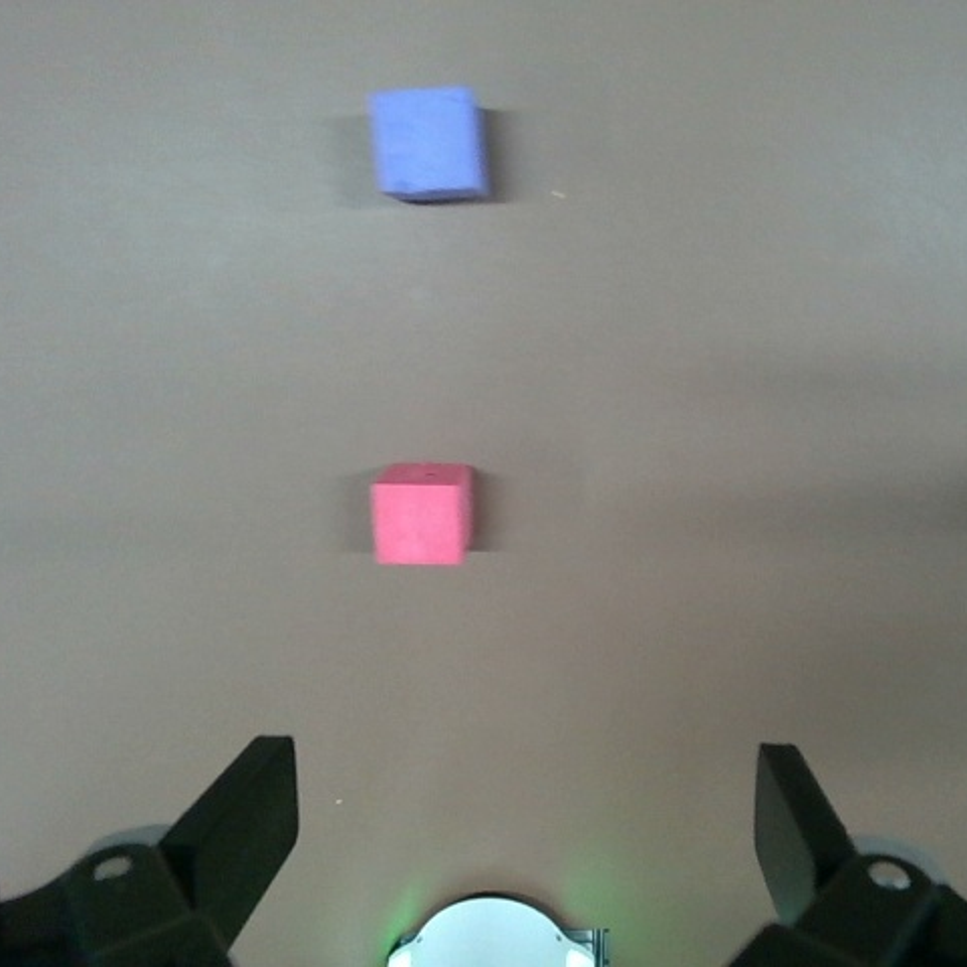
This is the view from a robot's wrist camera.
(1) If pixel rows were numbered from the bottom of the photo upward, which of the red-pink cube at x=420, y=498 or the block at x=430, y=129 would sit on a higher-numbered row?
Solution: the block
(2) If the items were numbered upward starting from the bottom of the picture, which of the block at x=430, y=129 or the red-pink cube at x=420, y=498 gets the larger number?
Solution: the block
